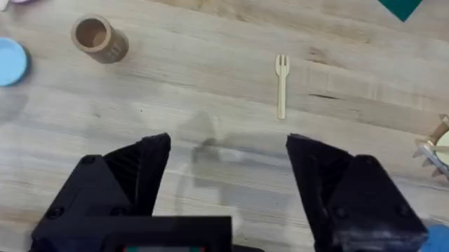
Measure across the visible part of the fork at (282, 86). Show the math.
True size: about 11.2 cm
Edge pixels: (282, 54), (282, 118)
Size in pixels = 118 - 54 = 64 px
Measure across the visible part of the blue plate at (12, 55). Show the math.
True size: about 7.0 cm
Edge pixels: (14, 40), (14, 83)
Size in pixels = 83 - 40 = 43 px
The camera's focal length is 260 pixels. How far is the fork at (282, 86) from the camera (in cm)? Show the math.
Distance from the camera = focal length * true size / size in pixels = 260 * 11.2 / 64 = 45.5 cm
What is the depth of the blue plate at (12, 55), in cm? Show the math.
Distance from the camera = focal length * true size / size in pixels = 260 * 7.0 / 43 = 42.3 cm
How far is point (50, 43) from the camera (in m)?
0.42
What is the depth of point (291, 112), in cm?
44.7
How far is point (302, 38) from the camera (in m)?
0.46
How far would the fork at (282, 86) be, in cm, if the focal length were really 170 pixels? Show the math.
Distance from the camera = focal length * true size / size in pixels = 170 * 11.2 / 64 = 29.7 cm
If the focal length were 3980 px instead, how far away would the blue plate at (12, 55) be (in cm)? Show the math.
Distance from the camera = focal length * true size / size in pixels = 3980 * 7.0 / 43 = 647.9 cm
